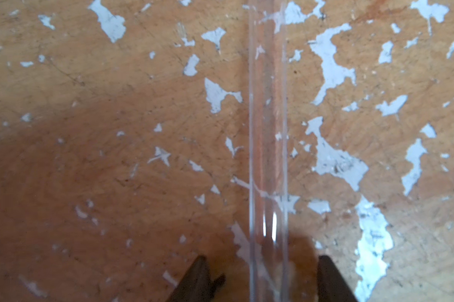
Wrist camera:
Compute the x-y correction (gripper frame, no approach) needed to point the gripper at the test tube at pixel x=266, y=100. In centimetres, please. 0.2 cm right, 5.0 cm up
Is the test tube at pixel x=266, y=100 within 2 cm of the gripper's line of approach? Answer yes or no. No
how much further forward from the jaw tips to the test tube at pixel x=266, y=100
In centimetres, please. About 3.3 cm
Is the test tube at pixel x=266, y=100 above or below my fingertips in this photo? Above
